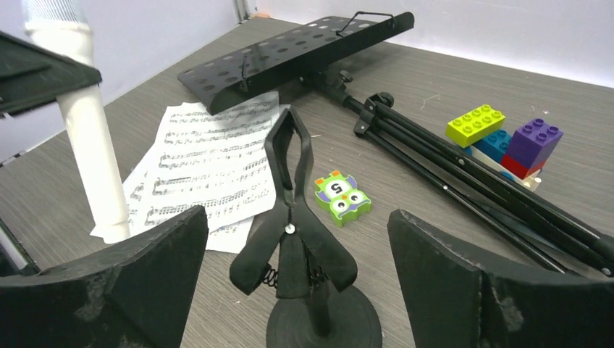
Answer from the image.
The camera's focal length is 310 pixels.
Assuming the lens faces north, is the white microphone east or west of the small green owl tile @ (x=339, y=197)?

West

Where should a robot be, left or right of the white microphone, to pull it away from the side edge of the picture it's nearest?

Right

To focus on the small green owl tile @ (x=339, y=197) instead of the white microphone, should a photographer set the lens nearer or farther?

Farther

